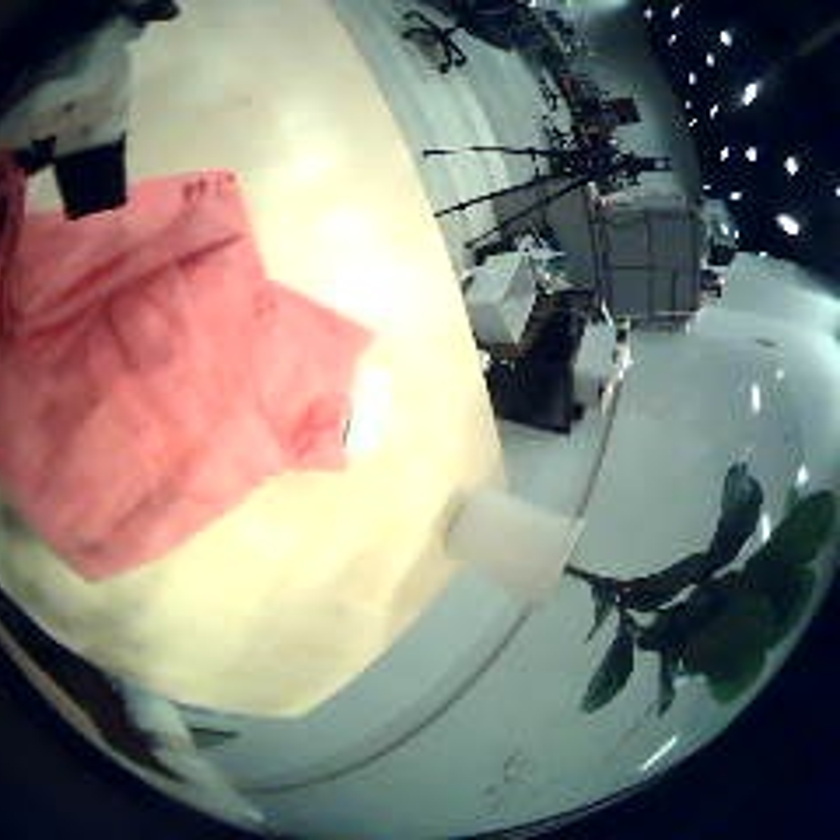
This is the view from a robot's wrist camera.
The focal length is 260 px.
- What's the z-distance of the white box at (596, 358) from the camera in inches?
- 36.0 in
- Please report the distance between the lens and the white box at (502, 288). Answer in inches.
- 43.7 in
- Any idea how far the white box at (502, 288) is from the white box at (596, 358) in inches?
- 20.2 in
